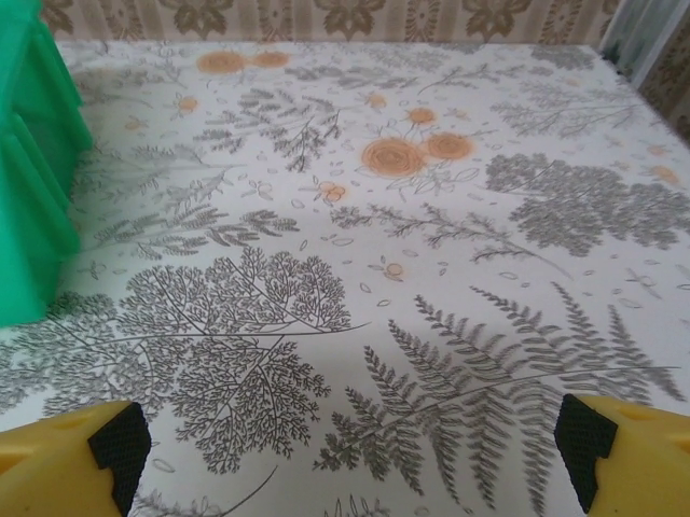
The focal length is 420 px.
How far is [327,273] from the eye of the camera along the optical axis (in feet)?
0.701

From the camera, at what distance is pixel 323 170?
265 millimetres

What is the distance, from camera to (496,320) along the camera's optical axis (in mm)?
200

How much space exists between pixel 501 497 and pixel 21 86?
0.263 m

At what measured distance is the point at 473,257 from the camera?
224 mm

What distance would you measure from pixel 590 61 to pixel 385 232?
0.295 metres

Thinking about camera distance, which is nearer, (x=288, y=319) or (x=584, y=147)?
(x=288, y=319)

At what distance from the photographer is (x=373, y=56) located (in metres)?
0.366

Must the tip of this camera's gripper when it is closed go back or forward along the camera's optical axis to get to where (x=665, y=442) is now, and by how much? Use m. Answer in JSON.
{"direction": "back", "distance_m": 0.026}

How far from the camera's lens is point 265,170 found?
0.262 metres

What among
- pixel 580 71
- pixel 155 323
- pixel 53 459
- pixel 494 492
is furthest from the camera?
pixel 580 71

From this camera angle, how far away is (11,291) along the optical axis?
0.509ft

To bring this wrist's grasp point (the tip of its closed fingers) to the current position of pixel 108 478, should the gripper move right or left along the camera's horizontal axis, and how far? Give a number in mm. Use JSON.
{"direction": "left", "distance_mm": 47}

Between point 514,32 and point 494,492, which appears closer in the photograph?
point 494,492

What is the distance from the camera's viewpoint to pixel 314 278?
21.1cm

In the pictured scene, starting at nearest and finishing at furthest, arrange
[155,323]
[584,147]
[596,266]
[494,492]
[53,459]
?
[53,459], [494,492], [155,323], [596,266], [584,147]

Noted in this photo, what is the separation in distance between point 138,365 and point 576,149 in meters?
0.298

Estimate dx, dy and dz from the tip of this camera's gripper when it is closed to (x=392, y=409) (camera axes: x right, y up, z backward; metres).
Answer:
(0.017, -0.026, -0.077)

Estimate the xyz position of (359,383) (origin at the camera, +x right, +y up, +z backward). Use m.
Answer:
(0.005, -0.053, -0.177)

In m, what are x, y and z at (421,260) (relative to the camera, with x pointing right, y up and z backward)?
(0.038, -0.001, -0.221)

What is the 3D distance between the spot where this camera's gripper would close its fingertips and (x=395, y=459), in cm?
7.8

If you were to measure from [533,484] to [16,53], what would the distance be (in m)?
0.280

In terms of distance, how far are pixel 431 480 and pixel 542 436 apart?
0.049m

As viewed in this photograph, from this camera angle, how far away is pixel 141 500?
5.76 inches

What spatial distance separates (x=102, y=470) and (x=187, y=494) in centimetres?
8.4

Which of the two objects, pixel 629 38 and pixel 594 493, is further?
pixel 629 38

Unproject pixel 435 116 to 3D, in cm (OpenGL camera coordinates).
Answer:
(6.4, 10.4, -30.8)
